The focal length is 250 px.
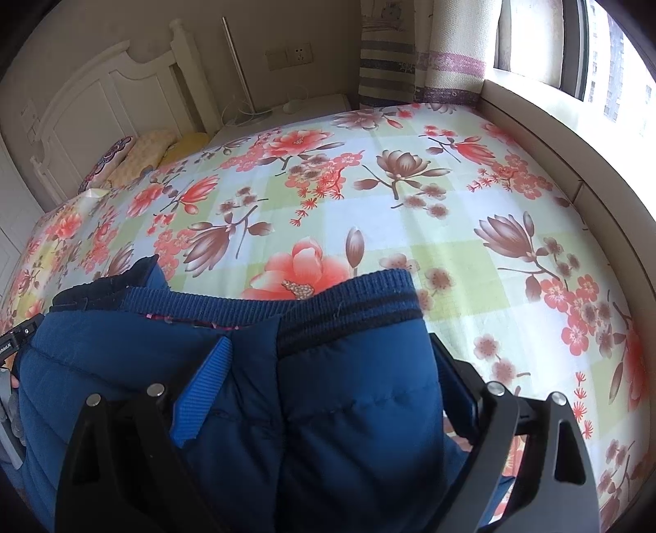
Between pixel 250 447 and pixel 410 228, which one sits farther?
pixel 410 228

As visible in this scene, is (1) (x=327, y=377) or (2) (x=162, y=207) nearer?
(1) (x=327, y=377)

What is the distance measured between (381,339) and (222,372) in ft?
0.229

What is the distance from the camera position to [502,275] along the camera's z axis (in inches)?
5.41

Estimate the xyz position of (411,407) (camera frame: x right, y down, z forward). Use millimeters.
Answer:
(30, 49, 77)

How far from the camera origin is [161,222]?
23.6 centimetres

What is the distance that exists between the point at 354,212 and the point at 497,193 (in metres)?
0.133

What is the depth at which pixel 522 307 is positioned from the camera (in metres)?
0.122

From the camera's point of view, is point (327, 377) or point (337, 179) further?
point (337, 179)

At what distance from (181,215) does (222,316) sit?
0.553 feet

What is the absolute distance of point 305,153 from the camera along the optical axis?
0.848 ft

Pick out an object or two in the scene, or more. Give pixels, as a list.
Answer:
- bright window [595, 49]

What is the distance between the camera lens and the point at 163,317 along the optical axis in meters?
0.126

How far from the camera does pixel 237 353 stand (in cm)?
11.0

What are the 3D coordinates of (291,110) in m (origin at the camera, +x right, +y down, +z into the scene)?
(-0.123, -0.549, 0.739)

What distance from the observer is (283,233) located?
0.618 feet

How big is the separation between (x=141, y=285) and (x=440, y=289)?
0.648ft

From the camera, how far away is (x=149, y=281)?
0.483ft
